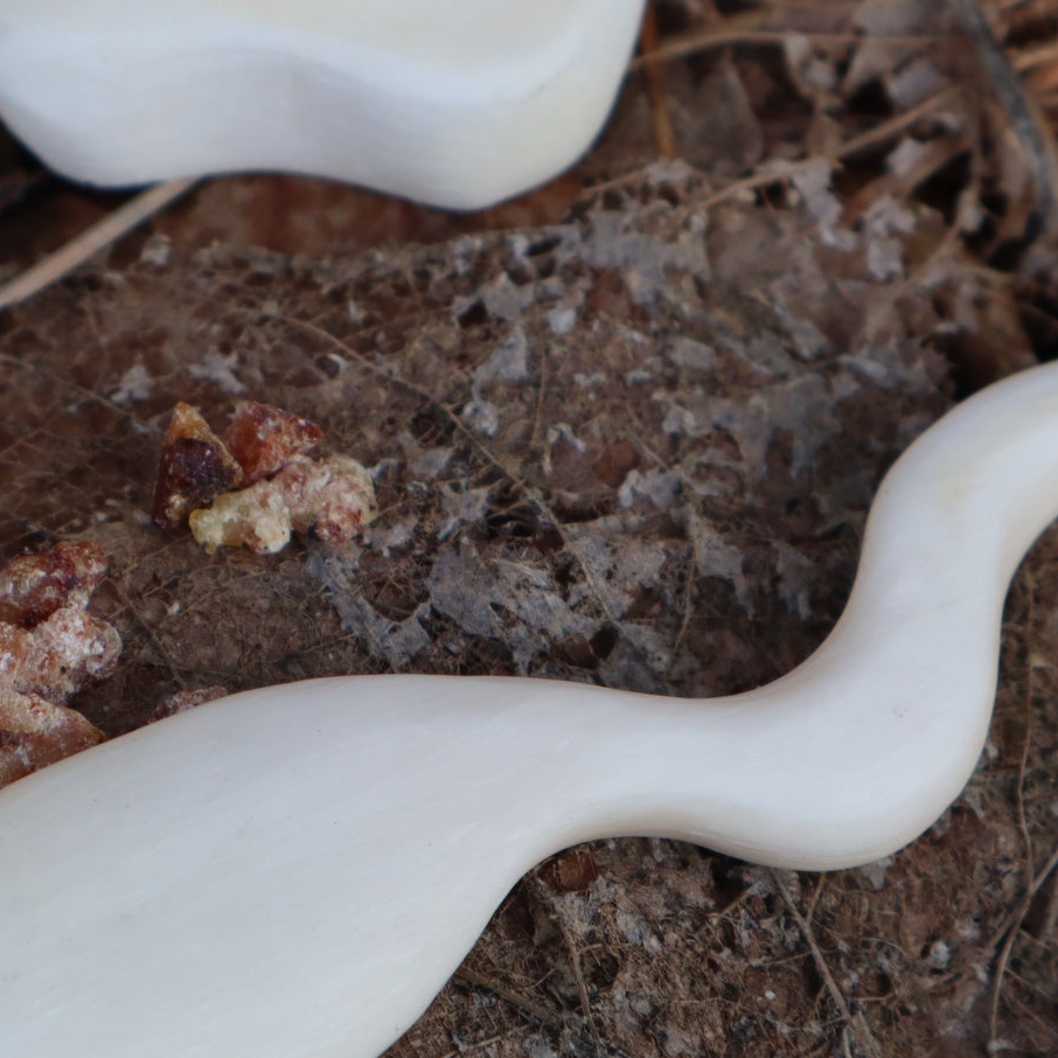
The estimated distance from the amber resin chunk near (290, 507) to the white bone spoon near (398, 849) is 2.8 cm.
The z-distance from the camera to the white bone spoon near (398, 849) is 11.3 cm.
